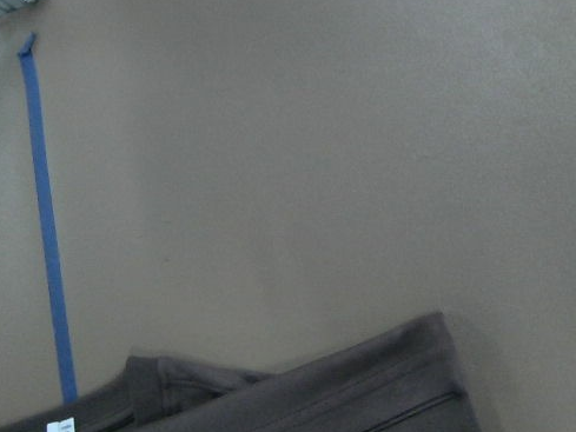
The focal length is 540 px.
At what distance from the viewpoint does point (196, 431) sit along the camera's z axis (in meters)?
0.284

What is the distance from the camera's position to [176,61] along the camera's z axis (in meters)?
0.321

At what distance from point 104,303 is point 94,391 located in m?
0.048

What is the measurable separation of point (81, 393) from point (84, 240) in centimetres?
8.6

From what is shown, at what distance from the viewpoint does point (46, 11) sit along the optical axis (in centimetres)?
35.8

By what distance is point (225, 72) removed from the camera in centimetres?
30.9

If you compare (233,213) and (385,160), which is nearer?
(385,160)

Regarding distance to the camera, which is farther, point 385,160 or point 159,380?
point 159,380

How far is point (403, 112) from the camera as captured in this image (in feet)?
0.900

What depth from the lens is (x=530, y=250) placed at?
0.810 ft

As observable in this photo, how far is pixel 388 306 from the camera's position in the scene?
263mm

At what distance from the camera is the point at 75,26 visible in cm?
34.9

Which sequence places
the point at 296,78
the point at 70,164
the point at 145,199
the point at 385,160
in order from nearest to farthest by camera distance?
the point at 385,160
the point at 296,78
the point at 145,199
the point at 70,164

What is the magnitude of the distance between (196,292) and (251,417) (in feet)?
0.232

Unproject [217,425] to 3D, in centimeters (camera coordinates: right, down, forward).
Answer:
(-3.6, 10.7, 28.1)

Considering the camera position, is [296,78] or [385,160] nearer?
[385,160]

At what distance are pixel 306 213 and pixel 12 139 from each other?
0.665ft

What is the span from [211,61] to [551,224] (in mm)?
201

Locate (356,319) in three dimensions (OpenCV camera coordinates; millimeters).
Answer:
(34, 51, 267)

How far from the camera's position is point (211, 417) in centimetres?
28.2

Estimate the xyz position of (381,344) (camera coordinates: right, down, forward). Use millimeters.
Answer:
(44, 61, 259)

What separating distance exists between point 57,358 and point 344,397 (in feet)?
0.557

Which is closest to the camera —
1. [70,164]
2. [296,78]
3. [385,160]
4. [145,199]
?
[385,160]
